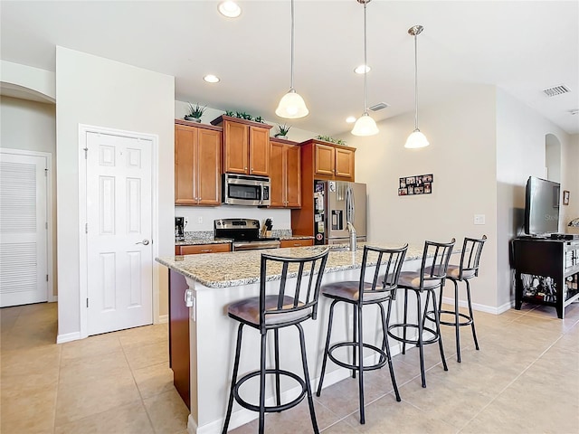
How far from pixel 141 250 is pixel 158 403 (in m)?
1.82

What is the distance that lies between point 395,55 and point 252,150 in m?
2.17

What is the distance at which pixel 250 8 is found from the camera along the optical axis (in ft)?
7.84

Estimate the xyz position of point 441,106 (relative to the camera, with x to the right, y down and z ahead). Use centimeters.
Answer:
(212, -154, 428)

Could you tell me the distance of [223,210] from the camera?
4.61 meters

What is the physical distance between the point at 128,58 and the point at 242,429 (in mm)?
3432

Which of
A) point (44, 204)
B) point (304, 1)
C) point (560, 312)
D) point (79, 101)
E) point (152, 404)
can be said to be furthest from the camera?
point (44, 204)

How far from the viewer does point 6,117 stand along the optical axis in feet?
13.1

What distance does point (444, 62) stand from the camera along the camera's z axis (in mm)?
3227

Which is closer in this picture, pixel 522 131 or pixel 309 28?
pixel 309 28

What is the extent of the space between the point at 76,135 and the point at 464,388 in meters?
3.94

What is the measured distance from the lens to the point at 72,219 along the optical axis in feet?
9.80

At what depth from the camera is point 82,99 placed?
9.98 ft

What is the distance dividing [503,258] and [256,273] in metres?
3.69

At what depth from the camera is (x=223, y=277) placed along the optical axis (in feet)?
4.95

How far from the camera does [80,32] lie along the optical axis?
2689 millimetres

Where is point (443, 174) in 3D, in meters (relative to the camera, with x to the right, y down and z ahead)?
(2.13, -0.59, 4.24)

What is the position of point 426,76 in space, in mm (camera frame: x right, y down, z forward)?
(1574, -1616, 3527)

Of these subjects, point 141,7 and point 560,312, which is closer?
point 141,7

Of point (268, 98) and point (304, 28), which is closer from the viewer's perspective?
point (304, 28)

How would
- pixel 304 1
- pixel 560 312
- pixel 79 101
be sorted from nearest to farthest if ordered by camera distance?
pixel 304 1 → pixel 79 101 → pixel 560 312

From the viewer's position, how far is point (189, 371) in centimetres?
182

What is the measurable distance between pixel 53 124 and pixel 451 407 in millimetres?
5488
